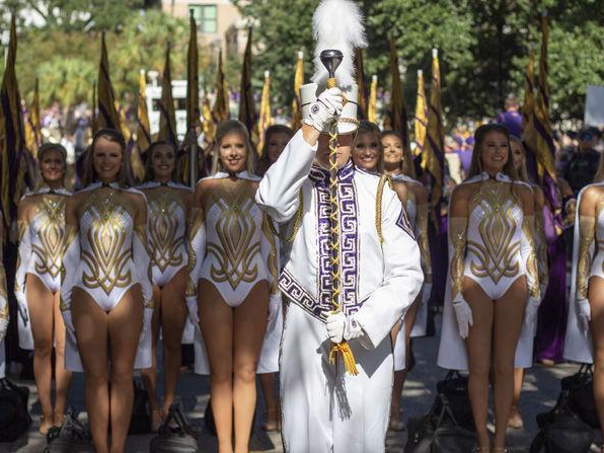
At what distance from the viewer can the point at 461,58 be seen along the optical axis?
47809 mm

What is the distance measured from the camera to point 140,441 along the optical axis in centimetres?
1711

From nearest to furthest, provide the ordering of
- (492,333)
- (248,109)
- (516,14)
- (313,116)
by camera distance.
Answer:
(313,116) → (492,333) → (248,109) → (516,14)

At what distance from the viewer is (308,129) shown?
10368mm

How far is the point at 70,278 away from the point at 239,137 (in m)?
1.41

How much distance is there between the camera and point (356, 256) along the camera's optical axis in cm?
1095

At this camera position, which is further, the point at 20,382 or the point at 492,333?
the point at 20,382

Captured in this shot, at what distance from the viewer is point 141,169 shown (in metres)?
26.3

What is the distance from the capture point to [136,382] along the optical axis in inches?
745

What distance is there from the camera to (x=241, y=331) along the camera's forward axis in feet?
49.9

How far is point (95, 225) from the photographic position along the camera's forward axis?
14867 mm

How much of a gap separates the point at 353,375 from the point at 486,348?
197 inches

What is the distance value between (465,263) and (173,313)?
2991mm

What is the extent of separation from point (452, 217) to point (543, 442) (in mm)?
1541

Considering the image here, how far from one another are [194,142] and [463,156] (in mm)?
23257

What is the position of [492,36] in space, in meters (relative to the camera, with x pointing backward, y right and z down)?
(-49.48, 3.64, -3.63)

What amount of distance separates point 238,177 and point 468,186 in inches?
57.2

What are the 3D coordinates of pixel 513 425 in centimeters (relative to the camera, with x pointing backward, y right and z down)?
(-1787, 146, 138)

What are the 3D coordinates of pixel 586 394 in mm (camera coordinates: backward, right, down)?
(-17095, 1883, 1114)

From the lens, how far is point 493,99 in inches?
2058

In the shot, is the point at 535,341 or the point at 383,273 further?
the point at 535,341

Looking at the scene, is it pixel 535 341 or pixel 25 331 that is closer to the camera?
pixel 25 331

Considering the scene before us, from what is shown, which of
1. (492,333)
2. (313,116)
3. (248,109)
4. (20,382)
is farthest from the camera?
(248,109)
